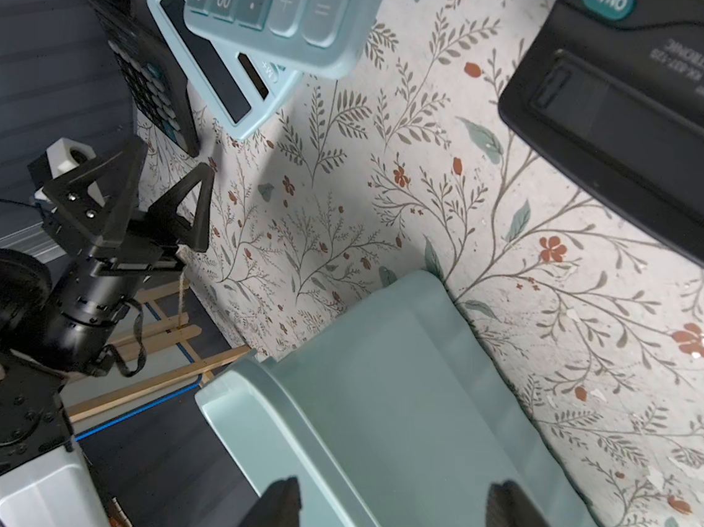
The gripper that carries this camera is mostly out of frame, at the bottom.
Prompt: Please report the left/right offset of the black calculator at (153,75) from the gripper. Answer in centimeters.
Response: Left 24.0 centimeters.

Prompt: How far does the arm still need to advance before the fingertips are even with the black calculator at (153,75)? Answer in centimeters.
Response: 37.3 centimeters.

